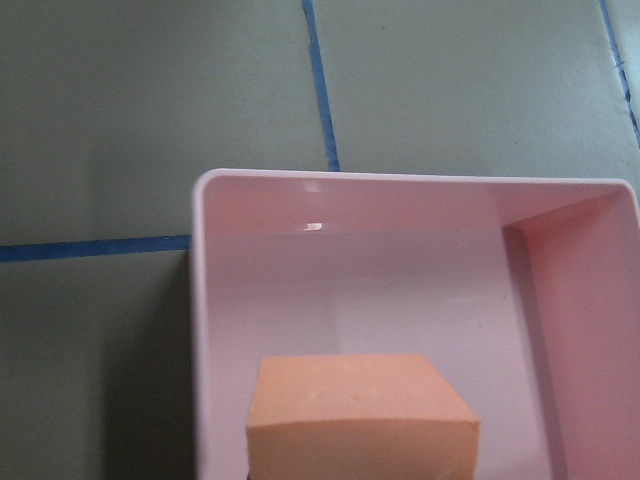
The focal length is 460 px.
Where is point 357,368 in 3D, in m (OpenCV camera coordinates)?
(0.012, 0.041, 0.149)

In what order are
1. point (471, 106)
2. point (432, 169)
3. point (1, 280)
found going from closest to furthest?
point (1, 280), point (432, 169), point (471, 106)

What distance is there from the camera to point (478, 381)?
14.57 inches

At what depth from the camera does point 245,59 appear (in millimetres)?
361

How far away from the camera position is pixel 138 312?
0.953 feet

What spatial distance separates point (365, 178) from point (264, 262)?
0.359ft

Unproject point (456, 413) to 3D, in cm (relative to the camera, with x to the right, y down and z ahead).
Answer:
(3.8, 4.8, 13.0)

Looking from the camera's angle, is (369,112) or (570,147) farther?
(570,147)

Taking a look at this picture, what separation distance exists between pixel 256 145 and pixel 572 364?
304mm

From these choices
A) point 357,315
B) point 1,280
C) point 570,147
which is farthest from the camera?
point 570,147

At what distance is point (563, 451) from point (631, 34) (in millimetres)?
498

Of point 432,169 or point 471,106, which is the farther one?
point 471,106

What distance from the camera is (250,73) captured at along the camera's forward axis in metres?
0.360

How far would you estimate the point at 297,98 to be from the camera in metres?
0.370

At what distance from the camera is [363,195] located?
0.913 feet

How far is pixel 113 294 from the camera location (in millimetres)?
288

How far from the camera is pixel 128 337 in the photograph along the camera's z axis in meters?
0.285

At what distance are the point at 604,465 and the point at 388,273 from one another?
214mm

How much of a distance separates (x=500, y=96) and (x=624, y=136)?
0.568 ft

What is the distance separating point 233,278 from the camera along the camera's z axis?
0.314 m

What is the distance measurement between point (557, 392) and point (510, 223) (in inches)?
5.72

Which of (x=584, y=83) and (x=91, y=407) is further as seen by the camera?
(x=584, y=83)

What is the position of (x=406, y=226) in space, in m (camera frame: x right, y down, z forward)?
(0.068, -0.012, 0.364)
